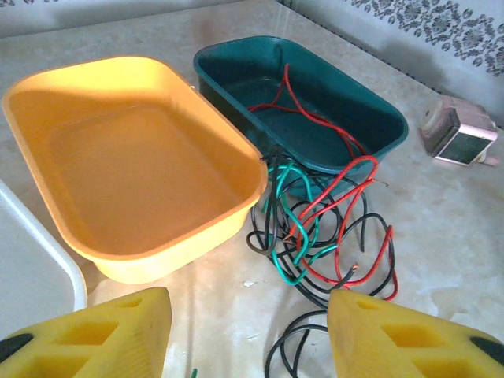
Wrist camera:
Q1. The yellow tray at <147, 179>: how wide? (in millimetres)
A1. I'd say 163 mm.

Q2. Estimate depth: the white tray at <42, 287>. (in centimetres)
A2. Estimated at 23.3 cm.

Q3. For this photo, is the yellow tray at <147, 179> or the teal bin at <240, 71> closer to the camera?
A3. The yellow tray.

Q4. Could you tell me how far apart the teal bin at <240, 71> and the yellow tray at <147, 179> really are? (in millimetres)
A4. That's roughly 216 mm.

